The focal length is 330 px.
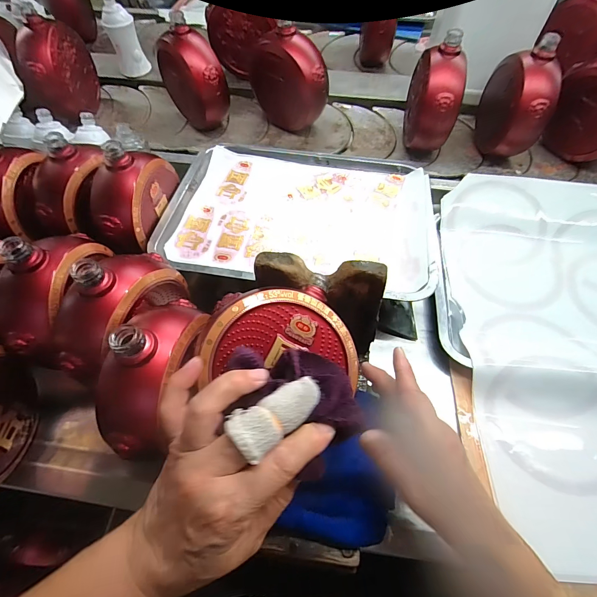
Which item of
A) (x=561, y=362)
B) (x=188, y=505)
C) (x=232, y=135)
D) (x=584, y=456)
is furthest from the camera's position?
(x=232, y=135)

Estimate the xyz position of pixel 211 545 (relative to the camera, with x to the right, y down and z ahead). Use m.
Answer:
(-0.047, 0.134, 0.179)

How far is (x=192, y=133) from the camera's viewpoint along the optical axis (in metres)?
0.619

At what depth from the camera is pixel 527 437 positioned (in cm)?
34.3

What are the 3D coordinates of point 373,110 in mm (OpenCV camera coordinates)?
(144, -363, 646)

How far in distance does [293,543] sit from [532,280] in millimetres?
436

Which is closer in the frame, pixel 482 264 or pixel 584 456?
pixel 584 456

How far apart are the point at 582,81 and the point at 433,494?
2.079 feet

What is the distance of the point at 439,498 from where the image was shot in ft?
0.755

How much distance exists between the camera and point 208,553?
0.182 metres

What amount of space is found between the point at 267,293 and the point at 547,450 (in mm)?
327

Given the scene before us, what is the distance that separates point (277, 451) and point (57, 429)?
32.8 cm

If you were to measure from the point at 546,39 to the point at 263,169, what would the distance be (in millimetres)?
442

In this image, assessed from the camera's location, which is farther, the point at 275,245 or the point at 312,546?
the point at 275,245

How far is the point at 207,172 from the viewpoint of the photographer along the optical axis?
50.4 cm

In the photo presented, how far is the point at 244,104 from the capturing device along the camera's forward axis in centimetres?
65.5

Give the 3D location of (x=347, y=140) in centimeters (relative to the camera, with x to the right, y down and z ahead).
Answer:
(8.7, -28.0, 59.3)

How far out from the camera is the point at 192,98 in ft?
1.807

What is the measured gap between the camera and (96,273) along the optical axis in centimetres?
28.4

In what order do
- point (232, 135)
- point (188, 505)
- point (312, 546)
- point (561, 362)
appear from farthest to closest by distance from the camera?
point (232, 135) → point (561, 362) → point (312, 546) → point (188, 505)

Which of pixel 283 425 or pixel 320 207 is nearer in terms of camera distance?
pixel 283 425

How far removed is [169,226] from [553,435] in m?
0.506

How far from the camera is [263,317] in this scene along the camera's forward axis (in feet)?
0.883
